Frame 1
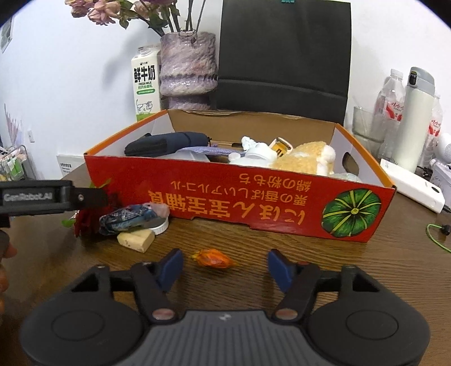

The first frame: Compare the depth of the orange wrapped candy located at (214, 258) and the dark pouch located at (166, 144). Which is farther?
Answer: The dark pouch is farther.
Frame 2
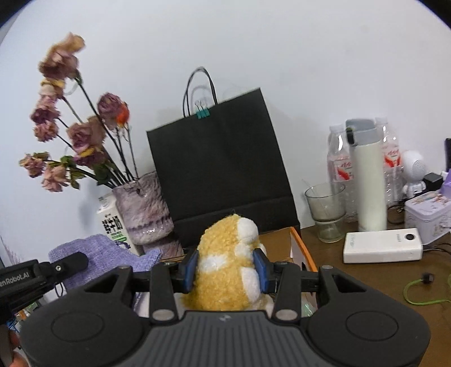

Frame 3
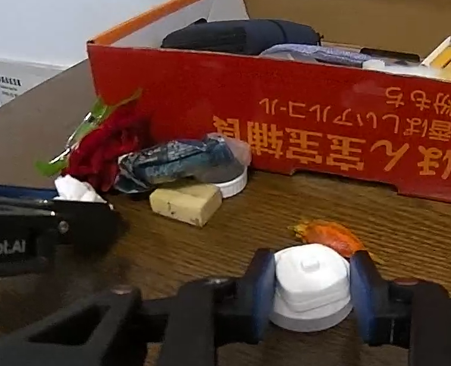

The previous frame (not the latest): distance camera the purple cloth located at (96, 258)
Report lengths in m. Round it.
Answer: Looks like 0.19 m.
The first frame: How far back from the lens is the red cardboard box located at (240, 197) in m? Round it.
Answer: 0.18 m, roughly.
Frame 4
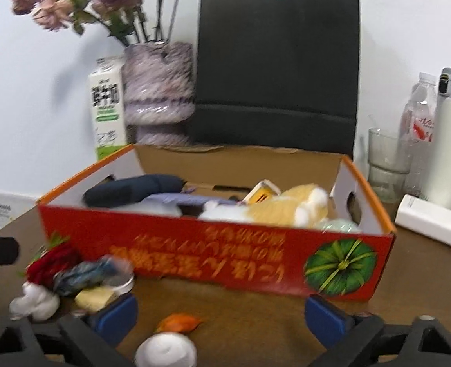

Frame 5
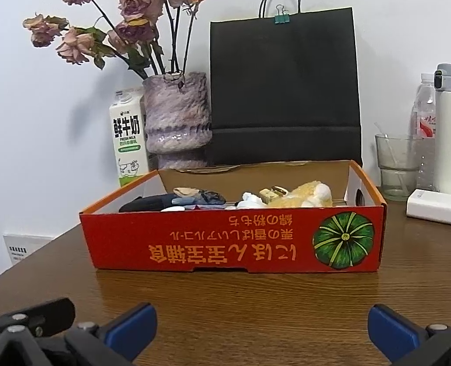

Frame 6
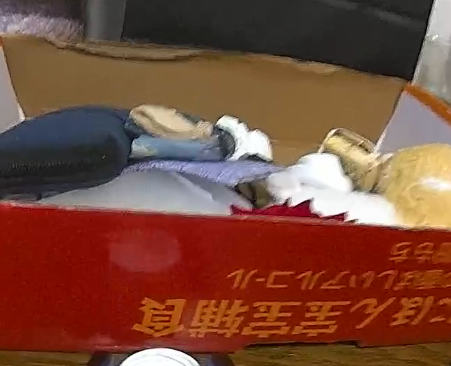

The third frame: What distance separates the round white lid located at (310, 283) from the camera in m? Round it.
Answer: 0.13 m from the camera.
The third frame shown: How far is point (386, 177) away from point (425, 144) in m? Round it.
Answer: Estimated: 0.03 m.
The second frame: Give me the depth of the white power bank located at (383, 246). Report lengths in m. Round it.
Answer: Roughly 0.27 m.
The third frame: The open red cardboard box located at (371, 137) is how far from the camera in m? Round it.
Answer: Roughly 0.21 m.
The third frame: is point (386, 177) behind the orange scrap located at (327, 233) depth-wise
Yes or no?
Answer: yes
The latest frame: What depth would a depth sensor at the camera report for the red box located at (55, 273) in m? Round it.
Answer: Looks like 0.17 m.
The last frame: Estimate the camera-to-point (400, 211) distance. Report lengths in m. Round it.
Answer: I'd estimate 0.23 m.
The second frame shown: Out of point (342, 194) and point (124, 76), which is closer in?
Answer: Should be point (342, 194).
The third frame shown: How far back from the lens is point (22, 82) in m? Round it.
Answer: Around 1.04 m.
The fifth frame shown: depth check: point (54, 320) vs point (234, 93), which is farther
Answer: Looks like point (234, 93).
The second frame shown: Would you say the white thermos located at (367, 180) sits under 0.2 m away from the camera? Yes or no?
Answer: no
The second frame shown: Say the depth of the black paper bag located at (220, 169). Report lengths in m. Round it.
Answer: It's about 0.40 m away.
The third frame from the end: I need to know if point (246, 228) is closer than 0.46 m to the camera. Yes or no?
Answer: yes
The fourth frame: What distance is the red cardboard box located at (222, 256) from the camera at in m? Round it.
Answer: Depth: 0.22 m.
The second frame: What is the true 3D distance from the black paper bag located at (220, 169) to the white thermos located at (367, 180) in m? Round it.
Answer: I get 0.28 m.
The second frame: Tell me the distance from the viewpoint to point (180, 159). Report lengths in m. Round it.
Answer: I'd say 0.41 m.
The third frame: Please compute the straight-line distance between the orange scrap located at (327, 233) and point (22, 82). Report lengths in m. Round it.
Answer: 1.06 m or so.
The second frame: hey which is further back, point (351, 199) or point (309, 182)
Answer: Point (309, 182), by depth.
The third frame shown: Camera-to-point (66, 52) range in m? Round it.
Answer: The camera is 0.90 m from point (66, 52).
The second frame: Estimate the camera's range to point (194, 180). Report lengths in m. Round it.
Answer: That's 0.41 m.
